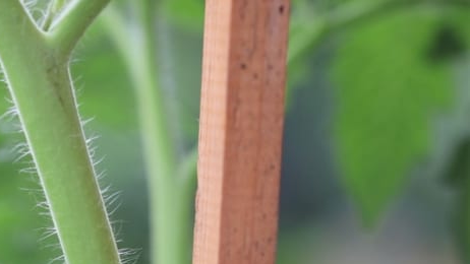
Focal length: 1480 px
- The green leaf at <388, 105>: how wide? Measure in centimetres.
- 3.2 centimeters
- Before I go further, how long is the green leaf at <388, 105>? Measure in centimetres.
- 6.5 centimeters
